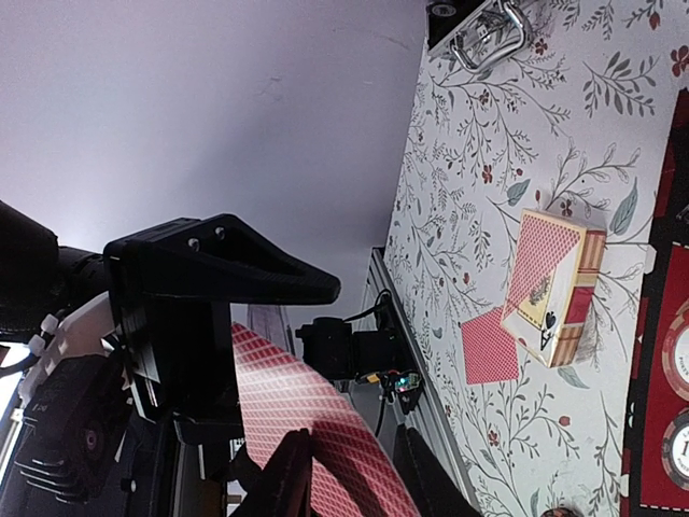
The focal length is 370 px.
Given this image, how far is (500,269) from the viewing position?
0.295 metres

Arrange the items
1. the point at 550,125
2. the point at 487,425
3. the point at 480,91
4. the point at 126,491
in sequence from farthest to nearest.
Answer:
the point at 126,491 → the point at 480,91 → the point at 487,425 → the point at 550,125

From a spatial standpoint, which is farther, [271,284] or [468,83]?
[468,83]

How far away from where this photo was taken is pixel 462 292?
0.361 meters

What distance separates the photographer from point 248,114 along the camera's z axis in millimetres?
531

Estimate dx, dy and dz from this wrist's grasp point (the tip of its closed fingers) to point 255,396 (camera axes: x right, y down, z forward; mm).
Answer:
(-31, -7, 17)

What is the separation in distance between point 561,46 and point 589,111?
5.9 cm

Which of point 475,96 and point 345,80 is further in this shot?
point 345,80

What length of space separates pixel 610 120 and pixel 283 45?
46.1 cm

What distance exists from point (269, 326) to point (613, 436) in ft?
0.663

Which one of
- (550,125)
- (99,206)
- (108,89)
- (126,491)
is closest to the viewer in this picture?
(550,125)

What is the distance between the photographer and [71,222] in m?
0.560

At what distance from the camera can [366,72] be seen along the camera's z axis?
1.716ft

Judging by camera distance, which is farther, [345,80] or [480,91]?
[345,80]

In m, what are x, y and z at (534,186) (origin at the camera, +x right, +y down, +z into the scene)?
(0.142, -0.052, 0.249)

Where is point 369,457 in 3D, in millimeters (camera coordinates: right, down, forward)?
(6, 49, 81)

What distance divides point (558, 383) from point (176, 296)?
23.7 centimetres

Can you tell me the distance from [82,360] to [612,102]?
0.295 meters

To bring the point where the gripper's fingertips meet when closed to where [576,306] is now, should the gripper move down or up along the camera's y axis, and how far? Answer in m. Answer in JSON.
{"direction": "up", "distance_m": 0.022}

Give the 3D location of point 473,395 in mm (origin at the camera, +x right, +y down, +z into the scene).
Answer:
(123, 135, 325)

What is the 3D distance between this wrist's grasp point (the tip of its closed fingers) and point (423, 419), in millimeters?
389

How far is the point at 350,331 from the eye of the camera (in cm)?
51.9

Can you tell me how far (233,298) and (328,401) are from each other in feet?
0.218

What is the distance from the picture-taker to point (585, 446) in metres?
0.177

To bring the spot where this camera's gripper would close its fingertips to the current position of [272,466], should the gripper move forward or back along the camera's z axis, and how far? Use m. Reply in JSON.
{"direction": "back", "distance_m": 0.022}

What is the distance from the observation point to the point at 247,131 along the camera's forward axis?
0.546 meters

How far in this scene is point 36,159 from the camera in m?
0.480
